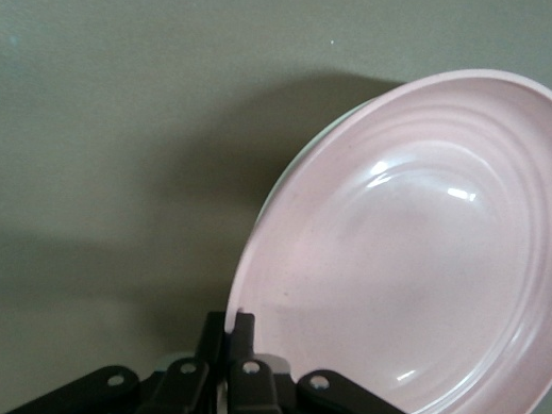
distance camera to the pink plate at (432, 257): 209mm
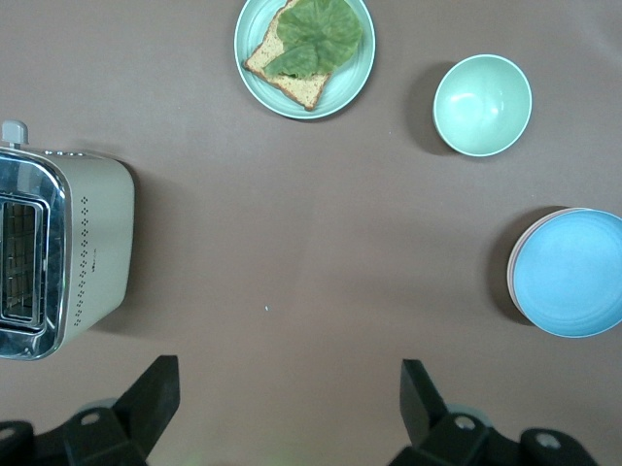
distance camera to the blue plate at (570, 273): 590mm
